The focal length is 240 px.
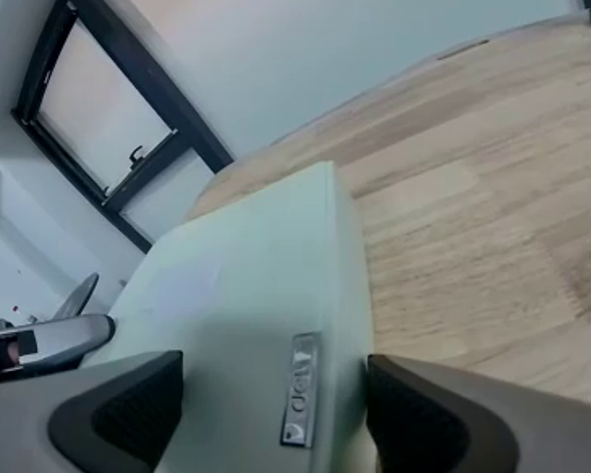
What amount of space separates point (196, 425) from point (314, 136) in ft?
1.40

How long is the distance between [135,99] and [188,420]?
1208 millimetres

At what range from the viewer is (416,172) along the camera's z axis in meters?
0.20

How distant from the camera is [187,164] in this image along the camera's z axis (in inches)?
40.36

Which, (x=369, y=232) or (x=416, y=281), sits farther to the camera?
(x=369, y=232)

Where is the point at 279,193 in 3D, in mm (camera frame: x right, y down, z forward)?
(-10, -26, 145)

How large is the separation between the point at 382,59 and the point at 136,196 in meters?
1.33

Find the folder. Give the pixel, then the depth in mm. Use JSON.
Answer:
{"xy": [245, 297], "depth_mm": 106}

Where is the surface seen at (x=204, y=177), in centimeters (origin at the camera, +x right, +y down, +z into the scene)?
(-41.4, -27.4, 106.3)

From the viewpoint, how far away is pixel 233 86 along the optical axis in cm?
80.3

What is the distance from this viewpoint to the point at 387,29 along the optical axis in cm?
61.8

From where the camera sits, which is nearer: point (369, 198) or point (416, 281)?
point (416, 281)

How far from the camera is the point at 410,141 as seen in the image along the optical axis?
0.793ft

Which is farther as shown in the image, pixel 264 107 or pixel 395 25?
pixel 264 107

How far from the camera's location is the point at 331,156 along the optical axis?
1.053 ft

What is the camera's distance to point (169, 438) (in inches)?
2.65

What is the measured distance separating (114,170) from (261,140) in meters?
0.89

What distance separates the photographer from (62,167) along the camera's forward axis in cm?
105.8
